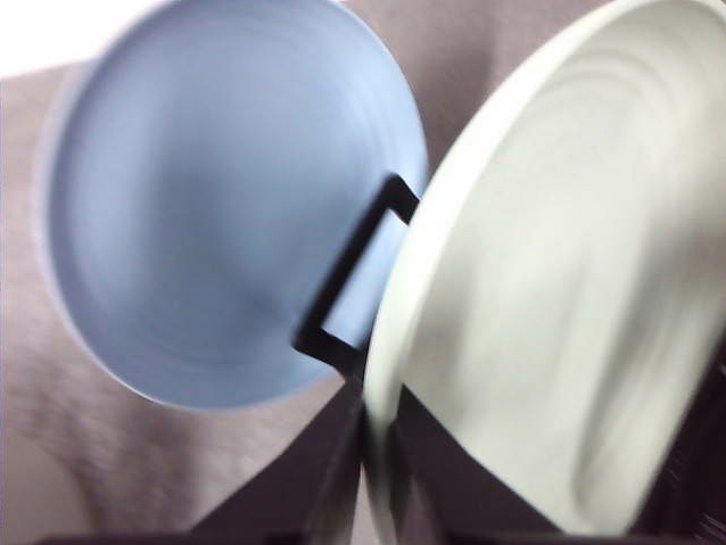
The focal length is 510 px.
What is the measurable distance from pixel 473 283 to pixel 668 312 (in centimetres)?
10.4

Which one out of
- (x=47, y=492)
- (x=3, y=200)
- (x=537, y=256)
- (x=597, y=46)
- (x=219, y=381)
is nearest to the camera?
(x=597, y=46)

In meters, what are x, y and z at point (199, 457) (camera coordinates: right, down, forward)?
(-0.109, 0.124, 0.348)

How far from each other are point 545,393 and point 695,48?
113mm

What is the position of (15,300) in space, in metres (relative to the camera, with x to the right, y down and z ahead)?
(-0.319, 0.026, 0.480)

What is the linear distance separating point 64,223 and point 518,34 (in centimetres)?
31.4

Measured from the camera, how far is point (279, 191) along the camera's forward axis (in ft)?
0.90

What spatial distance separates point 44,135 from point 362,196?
0.44 meters

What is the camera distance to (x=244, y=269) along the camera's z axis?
0.28 meters

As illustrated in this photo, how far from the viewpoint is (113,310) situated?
223mm

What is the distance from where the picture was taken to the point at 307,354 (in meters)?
0.27

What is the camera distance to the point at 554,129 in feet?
0.44

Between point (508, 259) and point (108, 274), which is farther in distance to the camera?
point (108, 274)

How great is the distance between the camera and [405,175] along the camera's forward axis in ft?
0.95

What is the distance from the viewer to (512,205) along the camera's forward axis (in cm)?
13.9

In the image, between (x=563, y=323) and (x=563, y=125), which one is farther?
(x=563, y=323)

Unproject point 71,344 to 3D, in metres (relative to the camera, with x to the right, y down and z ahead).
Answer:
(-0.241, 0.059, 0.433)

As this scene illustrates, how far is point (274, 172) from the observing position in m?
0.27

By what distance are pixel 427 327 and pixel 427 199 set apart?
0.04 meters

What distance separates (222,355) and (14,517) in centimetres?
20.3

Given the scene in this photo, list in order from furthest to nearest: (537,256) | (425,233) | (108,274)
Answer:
(108,274)
(537,256)
(425,233)

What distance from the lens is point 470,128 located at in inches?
3.88

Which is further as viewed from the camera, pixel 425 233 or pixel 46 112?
pixel 46 112
